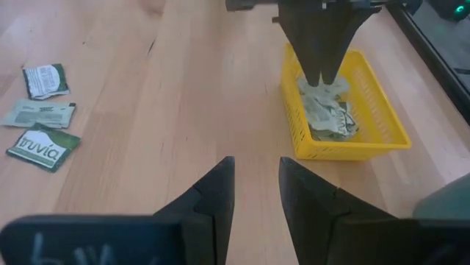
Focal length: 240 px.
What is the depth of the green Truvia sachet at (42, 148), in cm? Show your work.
Real size ≈ 3.9 cm
Opposite edges: (36, 164), (50, 128)
Apparent size = sqrt((50 - 36)^2 + (164 - 128)^2) = 39 px
Distance from the camera = focal length * real size / apparent size = 240 * 3.9 / 39 = 24.0 cm
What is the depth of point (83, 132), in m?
0.25
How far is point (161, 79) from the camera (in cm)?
30.7
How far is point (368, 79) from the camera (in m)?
0.30
